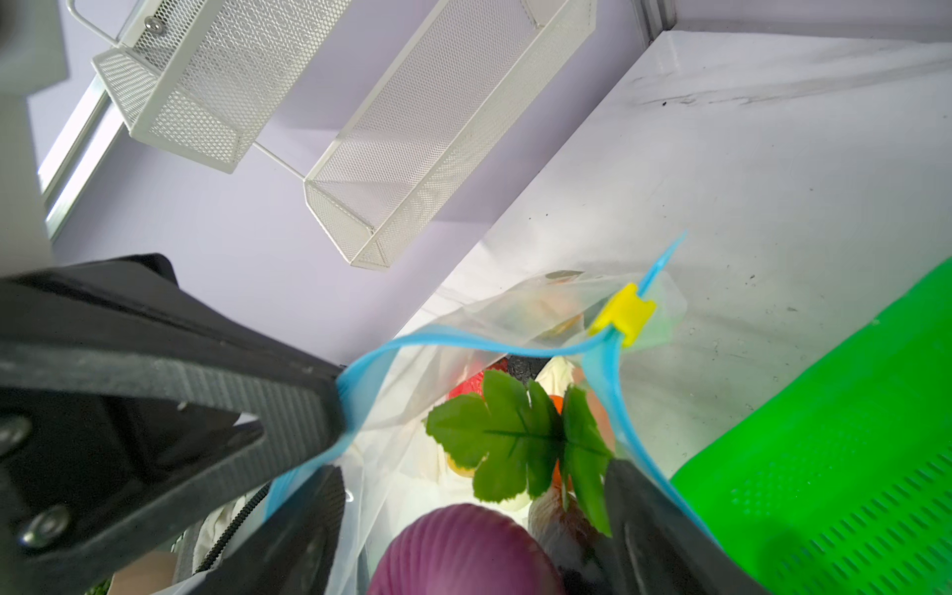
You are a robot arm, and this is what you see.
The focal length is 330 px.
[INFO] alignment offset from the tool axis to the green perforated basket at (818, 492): Right 8.3 inches, then down 4.1 inches
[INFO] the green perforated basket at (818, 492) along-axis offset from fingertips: 2.5 inches
